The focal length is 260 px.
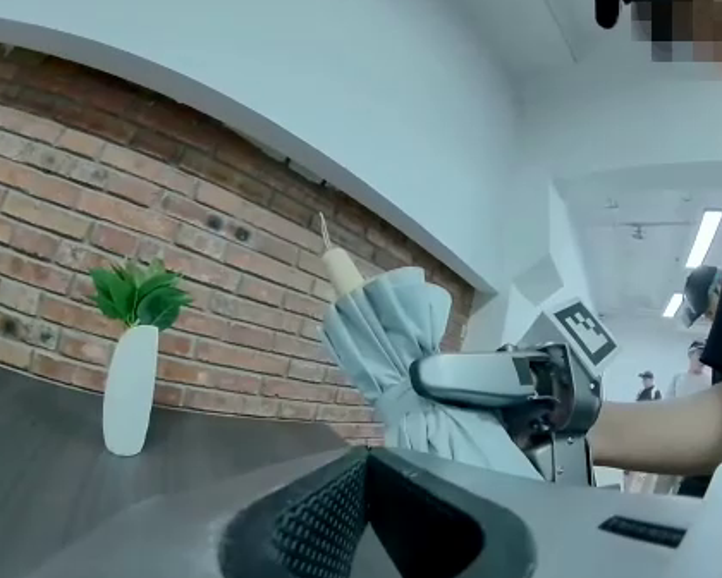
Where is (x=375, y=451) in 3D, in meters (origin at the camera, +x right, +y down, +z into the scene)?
(0.006, 0.065, 0.092)

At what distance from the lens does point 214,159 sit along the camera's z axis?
0.57m

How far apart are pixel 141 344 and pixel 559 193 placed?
71.77 inches

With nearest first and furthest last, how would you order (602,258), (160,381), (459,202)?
(160,381)
(459,202)
(602,258)

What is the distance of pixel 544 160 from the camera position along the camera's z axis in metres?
1.25

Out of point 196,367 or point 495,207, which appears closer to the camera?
point 196,367

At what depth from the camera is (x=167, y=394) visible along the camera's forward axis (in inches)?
19.26

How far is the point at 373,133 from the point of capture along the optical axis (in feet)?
2.32

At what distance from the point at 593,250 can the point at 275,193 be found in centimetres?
375.8

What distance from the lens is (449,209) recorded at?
0.91 m

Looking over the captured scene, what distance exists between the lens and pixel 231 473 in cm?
33.9

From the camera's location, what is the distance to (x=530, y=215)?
44.81 inches

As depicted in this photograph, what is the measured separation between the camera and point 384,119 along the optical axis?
0.73 meters

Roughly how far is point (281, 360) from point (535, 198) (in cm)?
136.1

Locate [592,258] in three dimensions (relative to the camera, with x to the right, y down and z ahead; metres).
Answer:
(3.049, -0.495, 2.774)

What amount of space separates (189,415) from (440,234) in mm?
902

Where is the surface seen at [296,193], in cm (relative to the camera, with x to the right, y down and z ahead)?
(-17.8, -26.7, 70.6)

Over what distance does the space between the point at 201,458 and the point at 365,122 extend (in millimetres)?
877

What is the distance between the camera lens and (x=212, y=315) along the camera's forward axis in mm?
567

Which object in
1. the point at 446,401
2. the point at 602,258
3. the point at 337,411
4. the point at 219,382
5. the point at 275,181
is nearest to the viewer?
the point at 446,401

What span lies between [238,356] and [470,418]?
60.4cm

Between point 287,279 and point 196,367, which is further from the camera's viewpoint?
point 287,279

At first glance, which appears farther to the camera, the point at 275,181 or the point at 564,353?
the point at 275,181
